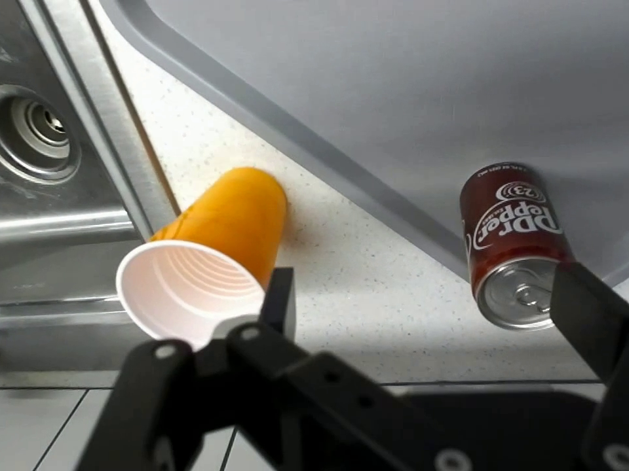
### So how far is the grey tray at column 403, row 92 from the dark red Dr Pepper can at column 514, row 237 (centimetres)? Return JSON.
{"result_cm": 11.7}

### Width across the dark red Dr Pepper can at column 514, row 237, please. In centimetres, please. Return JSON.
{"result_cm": 5.2}

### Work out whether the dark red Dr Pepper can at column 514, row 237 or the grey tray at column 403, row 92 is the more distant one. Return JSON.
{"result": "grey tray"}

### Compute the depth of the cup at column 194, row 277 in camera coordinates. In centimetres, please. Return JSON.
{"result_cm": 32.6}

